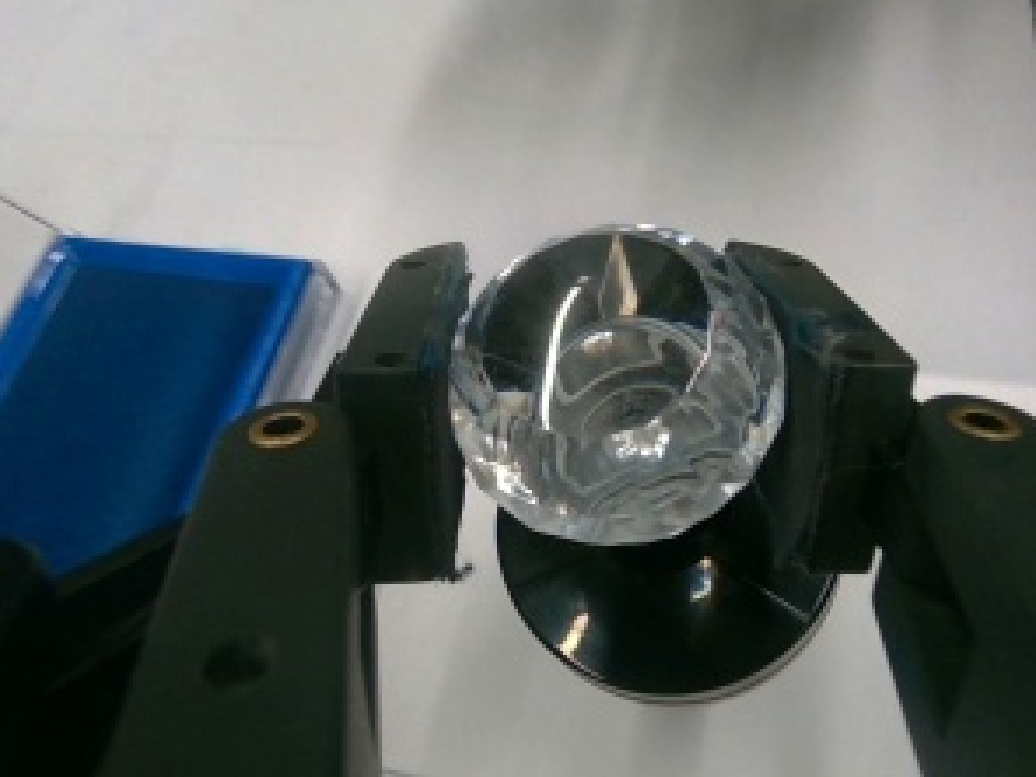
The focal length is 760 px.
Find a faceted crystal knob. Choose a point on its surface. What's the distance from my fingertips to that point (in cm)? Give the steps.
Where the fingertips would meet: pixel (591, 325), depth ~ 10.8 cm
Faceted crystal knob: pixel (614, 376), depth ~ 9.1 cm
Forward = object depth - fingertip depth = 9.1 - 10.8 = -1.7 cm
Right of the fingertips ~ 0.2 cm
Down from the fingertips ~ 0.7 cm
Distance = sqrt(forward**2 + right**2 + down**2) = sqrt((-1.7)**2 + 0.2**2 + 0.7**2) = 1.8 cm
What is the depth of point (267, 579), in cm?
5.8
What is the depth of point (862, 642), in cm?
15.6
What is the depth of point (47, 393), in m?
0.197
